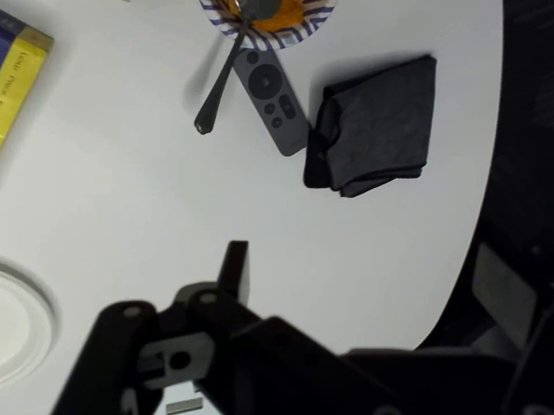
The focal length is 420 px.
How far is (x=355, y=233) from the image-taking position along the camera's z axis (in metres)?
0.635

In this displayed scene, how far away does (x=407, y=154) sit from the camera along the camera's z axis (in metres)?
0.565

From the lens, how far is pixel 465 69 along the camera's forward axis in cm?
54.7

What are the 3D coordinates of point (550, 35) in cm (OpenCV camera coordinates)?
(101.9, -64.3, 157.1)

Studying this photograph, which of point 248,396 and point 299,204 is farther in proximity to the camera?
point 299,204

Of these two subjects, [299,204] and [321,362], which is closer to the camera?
[321,362]

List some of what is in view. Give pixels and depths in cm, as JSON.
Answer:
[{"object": "patterned bowl", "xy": [309, 29], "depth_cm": 42.0}, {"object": "spoon", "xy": [227, 67], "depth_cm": 40.8}]

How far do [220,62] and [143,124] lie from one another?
10.5 cm

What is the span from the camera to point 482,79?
56.4 cm

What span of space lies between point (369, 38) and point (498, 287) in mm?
405

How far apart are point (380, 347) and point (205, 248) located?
44.0cm

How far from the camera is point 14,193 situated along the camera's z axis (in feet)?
1.484

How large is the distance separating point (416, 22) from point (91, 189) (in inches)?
16.44

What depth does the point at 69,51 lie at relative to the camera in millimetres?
401

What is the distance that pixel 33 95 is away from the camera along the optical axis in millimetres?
410

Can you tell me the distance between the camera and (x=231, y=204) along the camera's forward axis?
54.2cm

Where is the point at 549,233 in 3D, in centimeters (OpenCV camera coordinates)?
(142.8, 13.5, 220.4)

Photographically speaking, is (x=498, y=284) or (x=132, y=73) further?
(x=132, y=73)
